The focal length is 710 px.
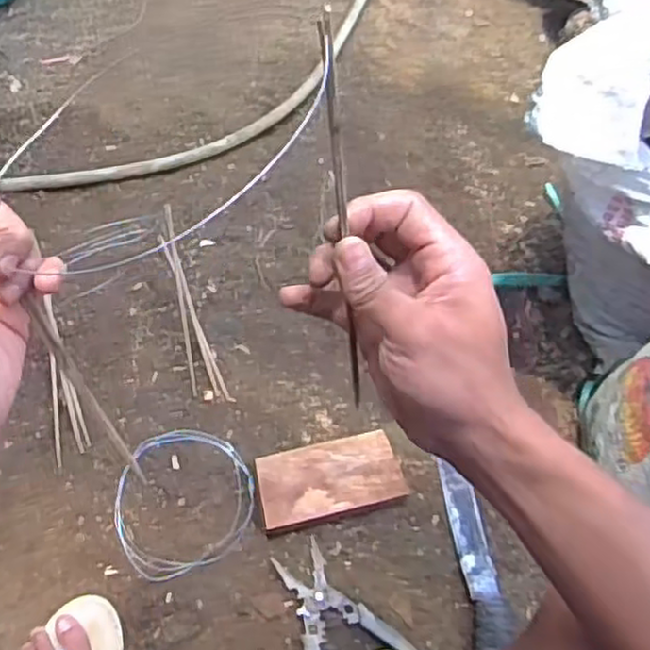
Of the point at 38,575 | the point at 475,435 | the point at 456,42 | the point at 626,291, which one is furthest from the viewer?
the point at 456,42

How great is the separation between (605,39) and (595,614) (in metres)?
0.65

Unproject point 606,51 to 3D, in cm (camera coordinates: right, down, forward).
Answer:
(28.4, -28.9, 82.4)

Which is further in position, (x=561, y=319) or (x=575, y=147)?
(x=561, y=319)

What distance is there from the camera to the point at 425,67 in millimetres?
1356

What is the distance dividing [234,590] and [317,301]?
1.753 feet

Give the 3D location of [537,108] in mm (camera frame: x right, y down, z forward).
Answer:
(211, -227, 803)

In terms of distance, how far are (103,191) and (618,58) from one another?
0.70 metres

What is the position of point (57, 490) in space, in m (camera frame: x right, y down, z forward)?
(-0.334, 0.206, 0.836)

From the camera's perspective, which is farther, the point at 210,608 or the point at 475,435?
the point at 210,608

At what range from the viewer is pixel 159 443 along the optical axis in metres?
0.89

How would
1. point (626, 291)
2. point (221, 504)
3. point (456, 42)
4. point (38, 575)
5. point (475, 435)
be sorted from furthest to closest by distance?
point (456, 42) → point (626, 291) → point (221, 504) → point (38, 575) → point (475, 435)

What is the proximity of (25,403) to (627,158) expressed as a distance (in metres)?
0.76

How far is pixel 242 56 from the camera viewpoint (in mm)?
1292

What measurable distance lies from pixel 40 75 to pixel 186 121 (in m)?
0.28

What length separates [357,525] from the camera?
2.922 ft

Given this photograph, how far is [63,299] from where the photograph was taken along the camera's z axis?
3.144 feet

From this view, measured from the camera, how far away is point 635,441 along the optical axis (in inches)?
34.03

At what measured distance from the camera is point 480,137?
128.4cm

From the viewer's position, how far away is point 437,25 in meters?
1.42

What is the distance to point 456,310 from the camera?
0.35 meters

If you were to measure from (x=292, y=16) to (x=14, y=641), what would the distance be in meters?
1.15
